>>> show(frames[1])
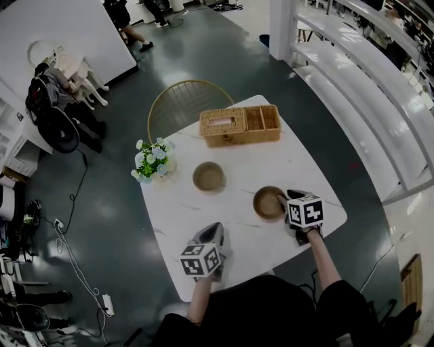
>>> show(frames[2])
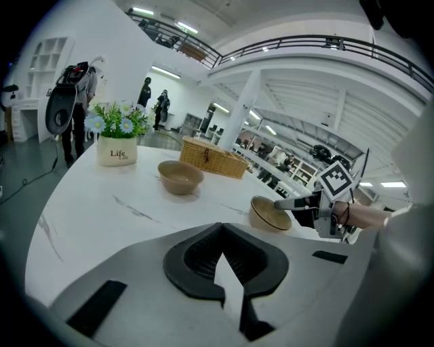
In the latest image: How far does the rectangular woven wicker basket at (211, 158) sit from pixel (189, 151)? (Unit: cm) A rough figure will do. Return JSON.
{"estimate_cm": 9}

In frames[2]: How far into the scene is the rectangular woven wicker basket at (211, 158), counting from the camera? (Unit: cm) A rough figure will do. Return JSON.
{"estimate_cm": 40}

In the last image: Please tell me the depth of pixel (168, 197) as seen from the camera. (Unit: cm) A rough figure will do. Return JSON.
{"estimate_cm": 21}

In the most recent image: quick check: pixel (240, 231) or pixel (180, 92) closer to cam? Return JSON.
{"estimate": "pixel (240, 231)"}

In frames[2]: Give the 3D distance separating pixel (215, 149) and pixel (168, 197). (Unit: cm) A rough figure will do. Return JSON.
{"estimate_cm": 25}

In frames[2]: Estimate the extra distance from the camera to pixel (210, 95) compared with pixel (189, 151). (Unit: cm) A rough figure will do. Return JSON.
{"estimate_cm": 360}

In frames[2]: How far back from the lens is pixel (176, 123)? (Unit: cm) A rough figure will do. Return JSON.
{"estimate_cm": 399}

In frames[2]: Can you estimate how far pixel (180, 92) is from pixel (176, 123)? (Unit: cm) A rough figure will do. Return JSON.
{"estimate_cm": 131}

